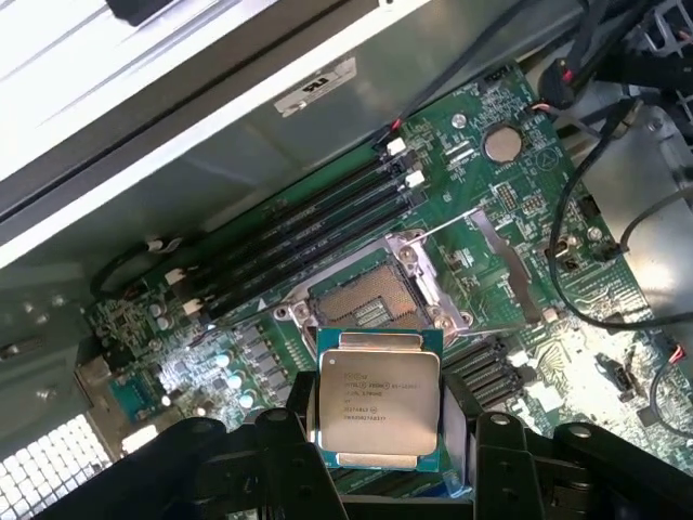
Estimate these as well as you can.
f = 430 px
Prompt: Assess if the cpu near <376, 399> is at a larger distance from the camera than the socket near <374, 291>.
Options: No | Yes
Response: No

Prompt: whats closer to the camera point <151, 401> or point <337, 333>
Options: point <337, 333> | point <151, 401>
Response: point <337, 333>

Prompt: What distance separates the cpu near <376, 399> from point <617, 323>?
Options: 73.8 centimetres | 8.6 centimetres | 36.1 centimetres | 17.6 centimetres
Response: 17.6 centimetres

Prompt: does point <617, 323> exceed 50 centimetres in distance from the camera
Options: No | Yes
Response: No

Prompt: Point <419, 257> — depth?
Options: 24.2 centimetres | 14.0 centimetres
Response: 24.2 centimetres

